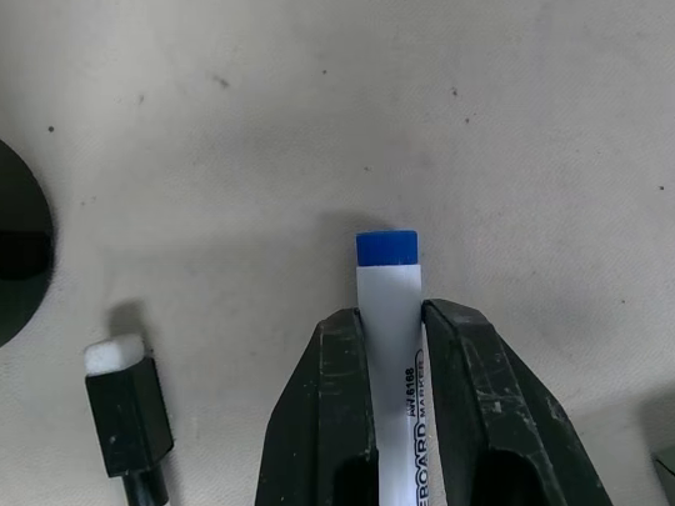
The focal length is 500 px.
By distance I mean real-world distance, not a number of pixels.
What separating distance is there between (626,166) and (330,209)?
68 mm

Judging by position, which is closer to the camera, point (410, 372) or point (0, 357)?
point (410, 372)

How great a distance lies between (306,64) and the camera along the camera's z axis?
0.117 meters

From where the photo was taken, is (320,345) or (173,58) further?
(173,58)

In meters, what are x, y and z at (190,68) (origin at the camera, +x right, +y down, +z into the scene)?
(-0.035, -0.044, 0.119)

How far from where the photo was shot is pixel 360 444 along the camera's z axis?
0.207 ft

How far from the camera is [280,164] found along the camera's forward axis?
0.118 meters

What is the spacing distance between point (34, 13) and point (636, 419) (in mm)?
174

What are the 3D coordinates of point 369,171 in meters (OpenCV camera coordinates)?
(0.008, -0.019, 0.116)

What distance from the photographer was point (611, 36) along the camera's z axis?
0.360 ft

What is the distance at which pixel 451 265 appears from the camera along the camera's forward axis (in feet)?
0.374

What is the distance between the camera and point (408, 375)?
0.101m

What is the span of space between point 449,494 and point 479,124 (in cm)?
7.9

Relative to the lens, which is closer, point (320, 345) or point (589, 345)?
point (320, 345)

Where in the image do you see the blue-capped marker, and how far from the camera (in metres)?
(390, 327), 0.101 metres

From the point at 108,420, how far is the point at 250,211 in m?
0.059

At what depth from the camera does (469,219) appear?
114 mm

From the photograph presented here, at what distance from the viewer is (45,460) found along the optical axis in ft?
0.412
